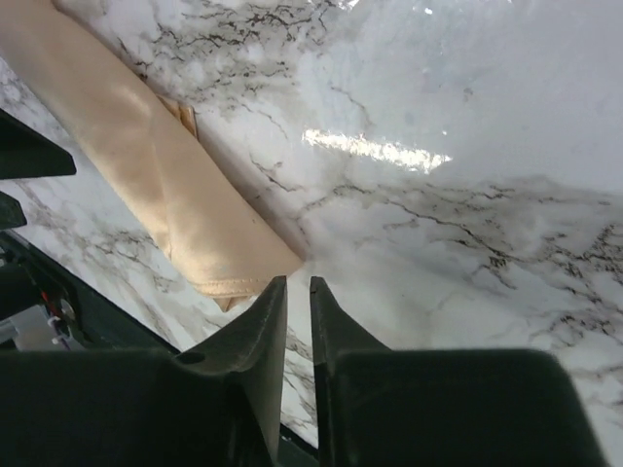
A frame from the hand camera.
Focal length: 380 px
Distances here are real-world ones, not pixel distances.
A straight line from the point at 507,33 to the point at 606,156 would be 0.046 m long.
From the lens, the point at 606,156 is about 0.109 m away.
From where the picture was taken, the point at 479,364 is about 0.033 m away.
